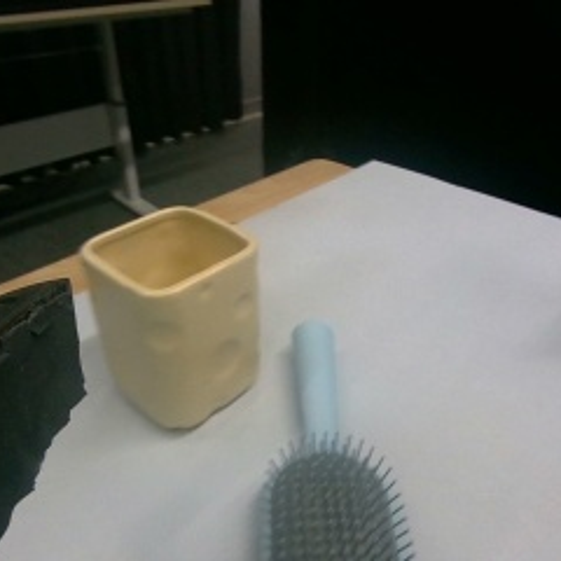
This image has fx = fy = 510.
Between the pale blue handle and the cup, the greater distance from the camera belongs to the pale blue handle.
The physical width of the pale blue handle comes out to 2.5 cm.
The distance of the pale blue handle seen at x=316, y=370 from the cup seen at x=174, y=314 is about 11.5 cm.
